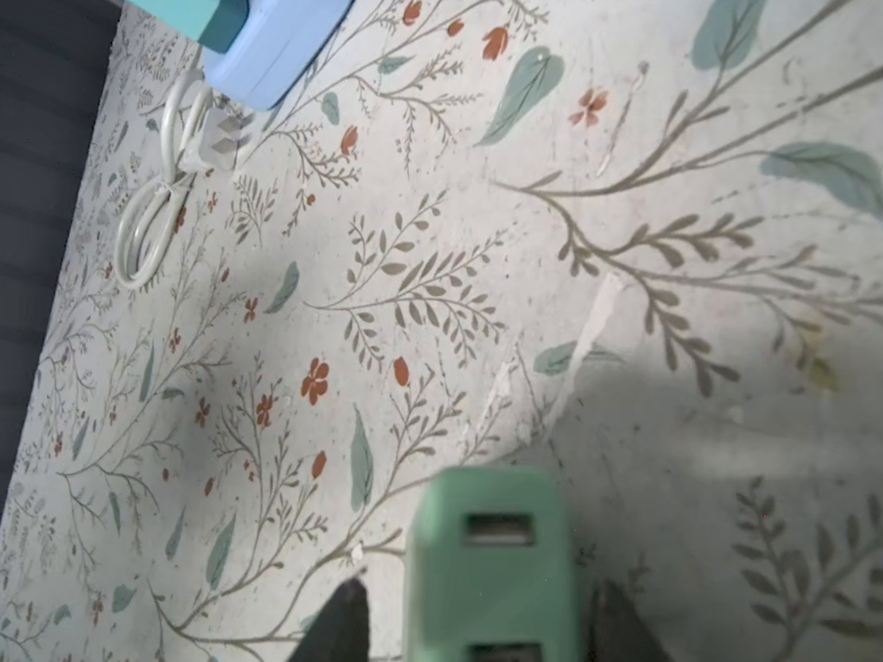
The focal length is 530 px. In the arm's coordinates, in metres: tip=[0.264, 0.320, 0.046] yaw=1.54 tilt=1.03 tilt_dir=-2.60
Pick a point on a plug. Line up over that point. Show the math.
Plug: at (492, 613)
Spot straight below the gripper: (473, 606)
Gap right in the image ≈ 0.012 m
Gap up in the image ≈ 0.001 m
Image right, in the arm's axes = (cos(yaw), sin(yaw)) = (cos(1.54), sin(1.54)) = (0.031, 1.000)
Image up, in the arm's axes = (-sin(yaw), cos(yaw)) = (-1.000, 0.031)
Move = gap right × image right + gap up × image up = 0.012 × (0.031, 1.000) + 0.001 × (-1.000, 0.031) = (-0.001, 0.012) m
Target = tip + move = (0.264, 0.320) + (-0.001, 0.012) = (0.263, 0.332) m
Length of the move = √((-0.001)² + 0.012²) = 0.012 m
Lined up to begin with (within 0.02 m)? 0.012 < 0.02, so yes
